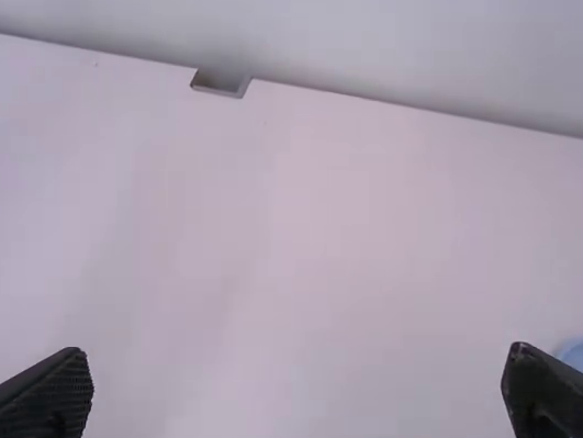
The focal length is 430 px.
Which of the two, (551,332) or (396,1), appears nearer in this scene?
(551,332)

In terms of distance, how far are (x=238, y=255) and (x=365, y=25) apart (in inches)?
9.74

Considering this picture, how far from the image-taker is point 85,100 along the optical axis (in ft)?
1.57

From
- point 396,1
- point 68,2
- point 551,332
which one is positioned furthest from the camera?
point 68,2

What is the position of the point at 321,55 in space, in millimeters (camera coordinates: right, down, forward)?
(31, -174, 453)

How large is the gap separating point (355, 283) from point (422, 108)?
226 mm

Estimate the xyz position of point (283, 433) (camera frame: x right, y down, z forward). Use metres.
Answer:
(-0.006, 0.159, 0.321)

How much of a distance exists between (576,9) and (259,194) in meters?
0.30

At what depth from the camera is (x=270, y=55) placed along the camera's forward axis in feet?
1.55

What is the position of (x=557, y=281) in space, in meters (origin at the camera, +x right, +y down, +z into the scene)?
(0.224, 0.053, 0.360)

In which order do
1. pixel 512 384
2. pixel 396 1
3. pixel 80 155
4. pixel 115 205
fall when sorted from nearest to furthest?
pixel 512 384, pixel 396 1, pixel 115 205, pixel 80 155

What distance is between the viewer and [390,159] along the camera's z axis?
0.42 metres

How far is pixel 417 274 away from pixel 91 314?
0.28 m

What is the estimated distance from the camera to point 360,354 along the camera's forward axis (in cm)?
34.3

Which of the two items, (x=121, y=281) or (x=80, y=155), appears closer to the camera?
(x=121, y=281)

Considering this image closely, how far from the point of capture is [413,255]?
37.8 cm

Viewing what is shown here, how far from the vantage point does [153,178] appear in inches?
16.83

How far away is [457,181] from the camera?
16.08 inches

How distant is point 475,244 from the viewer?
0.38 metres

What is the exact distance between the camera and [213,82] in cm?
49.6

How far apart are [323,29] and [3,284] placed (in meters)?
0.38

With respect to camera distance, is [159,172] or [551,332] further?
[159,172]

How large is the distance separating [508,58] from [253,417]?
0.38 metres
